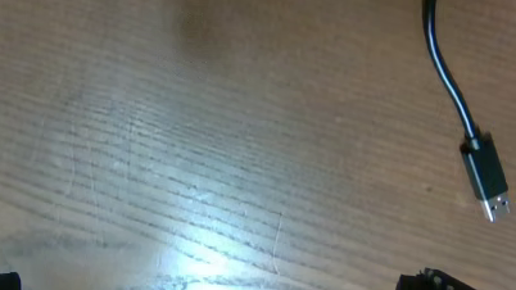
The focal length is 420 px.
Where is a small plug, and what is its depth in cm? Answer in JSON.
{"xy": [485, 173], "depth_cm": 21.2}
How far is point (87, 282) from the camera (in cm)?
24.3
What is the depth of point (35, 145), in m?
0.219
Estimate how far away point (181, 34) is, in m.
0.200
